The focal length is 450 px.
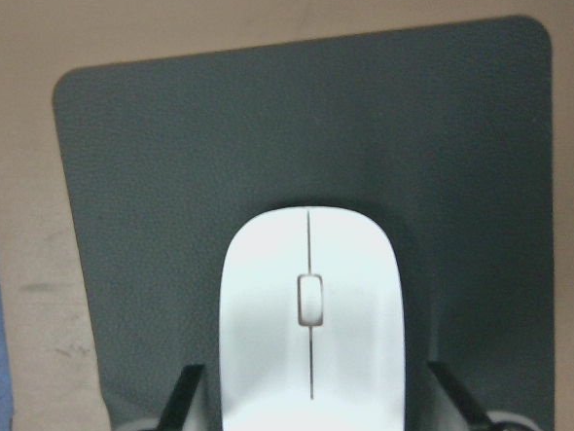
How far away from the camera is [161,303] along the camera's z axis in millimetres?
167

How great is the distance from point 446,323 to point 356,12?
0.113m

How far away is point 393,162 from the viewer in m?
0.157

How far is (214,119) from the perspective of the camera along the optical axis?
0.157 m

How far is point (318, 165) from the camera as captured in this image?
0.158m

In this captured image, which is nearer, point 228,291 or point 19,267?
point 228,291

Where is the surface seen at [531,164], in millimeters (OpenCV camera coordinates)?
(83, -17, 155)

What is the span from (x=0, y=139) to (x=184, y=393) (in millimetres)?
112

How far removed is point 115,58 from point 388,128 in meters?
0.097

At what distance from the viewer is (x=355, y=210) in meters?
0.160

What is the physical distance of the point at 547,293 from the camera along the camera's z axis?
0.529 ft

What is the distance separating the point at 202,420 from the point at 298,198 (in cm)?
8.7

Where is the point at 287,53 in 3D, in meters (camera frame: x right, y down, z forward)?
(0.000, -0.054, 0.153)

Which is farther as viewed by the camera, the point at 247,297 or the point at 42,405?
the point at 42,405

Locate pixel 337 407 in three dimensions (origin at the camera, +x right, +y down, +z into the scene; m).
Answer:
(0.016, 0.062, 0.146)

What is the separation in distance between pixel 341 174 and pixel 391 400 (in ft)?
0.251

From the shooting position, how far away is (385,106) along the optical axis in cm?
15.4

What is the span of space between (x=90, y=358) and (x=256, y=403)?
0.071 metres

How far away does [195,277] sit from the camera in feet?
0.542

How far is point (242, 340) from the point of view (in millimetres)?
145

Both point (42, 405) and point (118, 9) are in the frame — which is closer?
point (118, 9)
